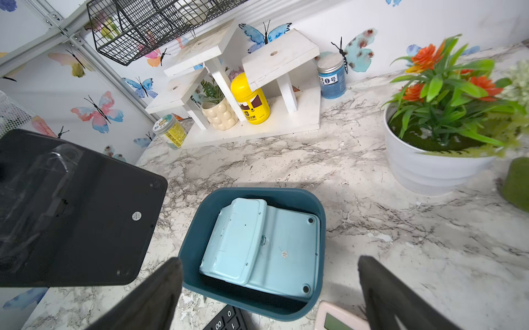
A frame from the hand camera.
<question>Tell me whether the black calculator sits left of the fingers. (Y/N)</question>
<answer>Y.</answer>
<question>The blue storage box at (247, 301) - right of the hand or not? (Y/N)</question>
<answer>N.</answer>
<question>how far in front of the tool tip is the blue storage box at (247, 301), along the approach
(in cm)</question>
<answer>8.7 cm more.</answer>
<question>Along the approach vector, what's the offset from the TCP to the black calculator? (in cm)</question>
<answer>Approx. 9.7 cm.</answer>
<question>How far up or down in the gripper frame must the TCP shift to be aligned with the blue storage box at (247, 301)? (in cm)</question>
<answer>Looks like 18.7 cm down.</answer>
